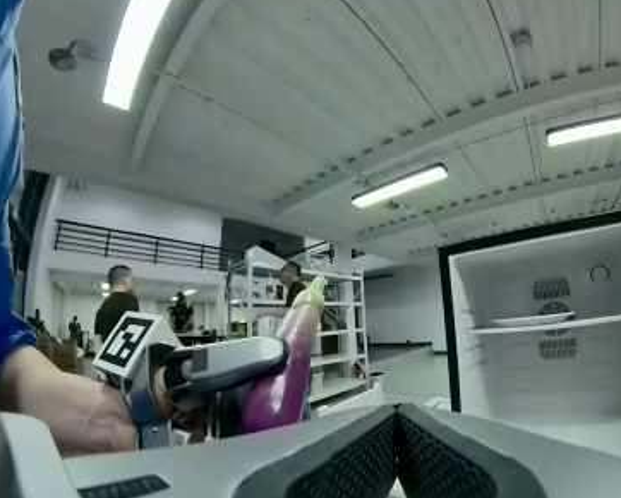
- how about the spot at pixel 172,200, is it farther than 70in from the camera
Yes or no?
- Yes
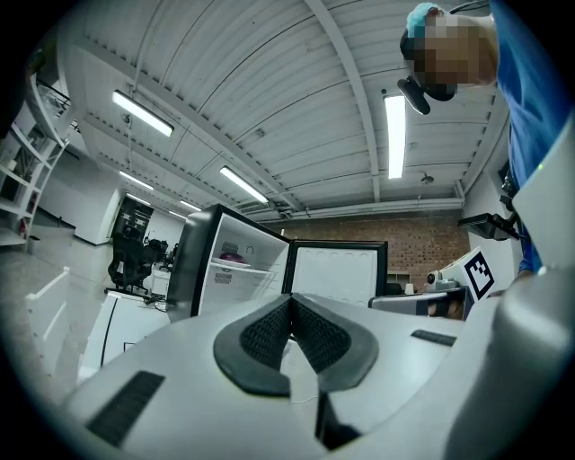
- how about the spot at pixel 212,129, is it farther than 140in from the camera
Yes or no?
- No
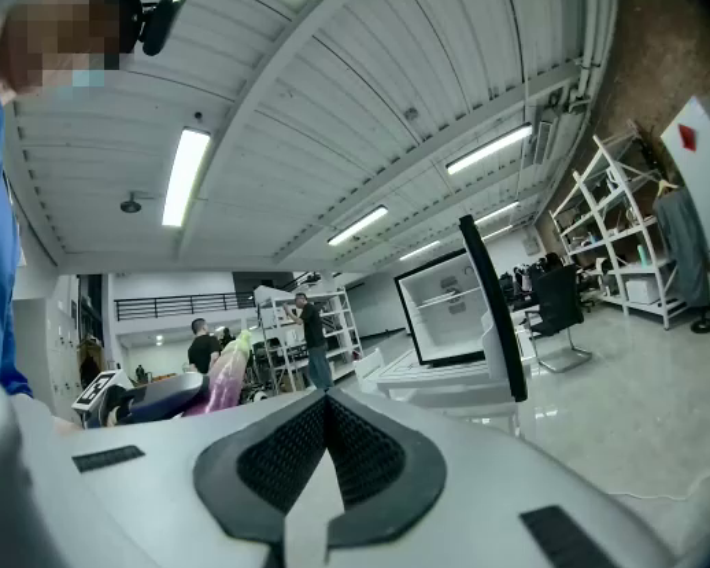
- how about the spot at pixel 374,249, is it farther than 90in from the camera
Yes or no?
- Yes
